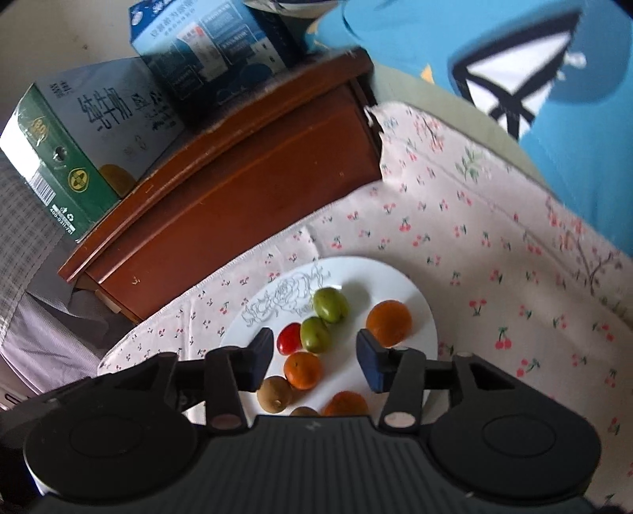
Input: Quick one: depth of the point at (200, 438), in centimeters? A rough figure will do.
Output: Looks like 5 cm.
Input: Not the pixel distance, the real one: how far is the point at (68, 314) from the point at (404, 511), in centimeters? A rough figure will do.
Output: I'd say 68 cm.
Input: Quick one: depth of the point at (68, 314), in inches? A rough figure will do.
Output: It's about 18 in away.
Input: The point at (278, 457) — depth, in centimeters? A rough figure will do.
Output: I'd say 5 cm.
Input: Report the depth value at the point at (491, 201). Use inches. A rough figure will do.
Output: Close to 7 in.
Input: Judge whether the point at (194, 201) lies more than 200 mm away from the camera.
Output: Yes.
